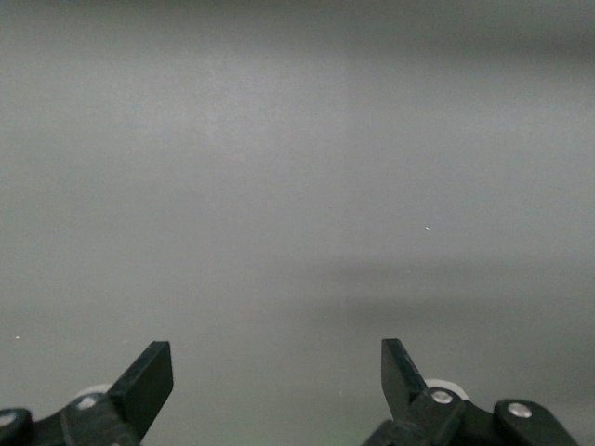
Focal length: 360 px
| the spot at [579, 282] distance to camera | 603 mm |
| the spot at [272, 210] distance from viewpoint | 586 mm |
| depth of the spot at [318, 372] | 629 mm |
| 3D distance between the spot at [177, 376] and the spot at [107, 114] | 456 mm |
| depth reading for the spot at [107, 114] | 565 mm |
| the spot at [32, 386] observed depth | 637 mm |
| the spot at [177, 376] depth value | 632 mm |
